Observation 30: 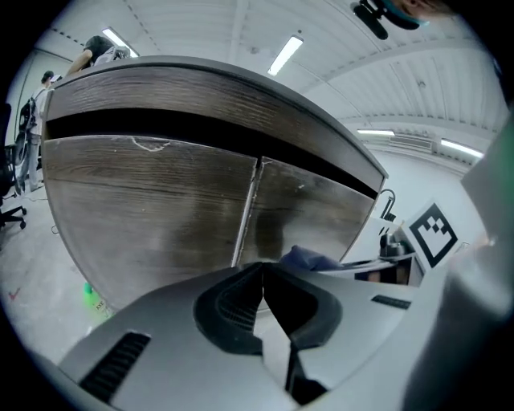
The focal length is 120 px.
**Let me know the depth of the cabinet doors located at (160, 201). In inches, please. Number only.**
4.8

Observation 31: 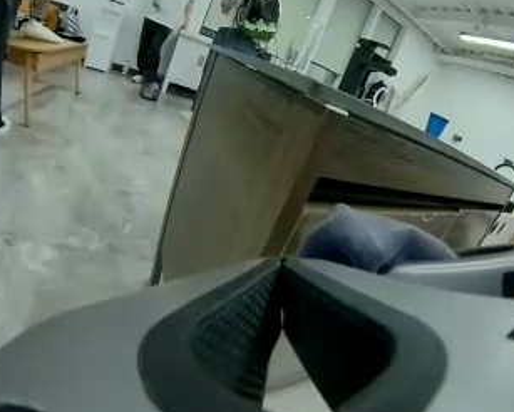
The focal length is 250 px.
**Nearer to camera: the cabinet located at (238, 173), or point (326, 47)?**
cabinet located at (238, 173)

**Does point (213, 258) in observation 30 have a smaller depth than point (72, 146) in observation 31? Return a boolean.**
true

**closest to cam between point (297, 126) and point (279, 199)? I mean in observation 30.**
point (297, 126)

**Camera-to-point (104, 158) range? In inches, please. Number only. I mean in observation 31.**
51.2

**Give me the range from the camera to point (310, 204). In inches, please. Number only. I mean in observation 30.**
7.9

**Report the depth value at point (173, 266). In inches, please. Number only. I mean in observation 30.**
6.5

